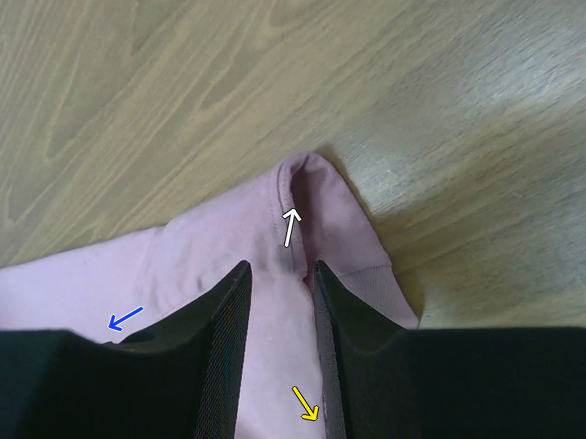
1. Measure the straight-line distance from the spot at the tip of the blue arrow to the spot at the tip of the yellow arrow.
Around 18 centimeters.
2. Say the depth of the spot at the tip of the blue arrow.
Around 28 centimeters.
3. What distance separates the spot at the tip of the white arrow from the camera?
Around 15 centimeters.
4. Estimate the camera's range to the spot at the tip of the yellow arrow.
Around 18 centimeters.
